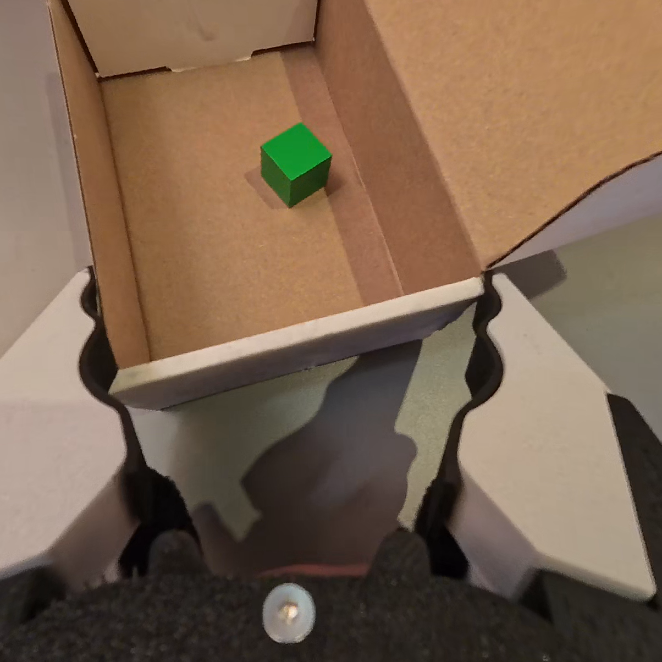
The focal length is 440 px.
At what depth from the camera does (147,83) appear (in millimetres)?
187

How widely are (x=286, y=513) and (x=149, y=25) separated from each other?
7.72 inches

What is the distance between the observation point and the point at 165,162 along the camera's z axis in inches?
7.03

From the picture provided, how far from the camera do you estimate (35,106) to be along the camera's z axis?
180mm

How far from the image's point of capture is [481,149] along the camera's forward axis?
0.13m

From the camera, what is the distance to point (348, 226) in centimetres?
18.2

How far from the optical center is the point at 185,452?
0.15 meters

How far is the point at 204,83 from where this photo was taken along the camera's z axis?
0.19 meters

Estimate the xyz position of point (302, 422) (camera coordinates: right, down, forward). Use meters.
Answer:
(-0.011, 0.033, 0.162)

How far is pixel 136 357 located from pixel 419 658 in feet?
0.37

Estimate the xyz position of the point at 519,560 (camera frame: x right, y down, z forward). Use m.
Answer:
(0.025, 0.031, 0.064)

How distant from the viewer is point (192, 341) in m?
0.16

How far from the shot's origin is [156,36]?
17.4 centimetres

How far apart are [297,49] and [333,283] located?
0.12 meters

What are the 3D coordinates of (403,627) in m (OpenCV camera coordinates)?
(0.008, 0.032, 0.051)

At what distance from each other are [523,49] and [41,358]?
156 millimetres
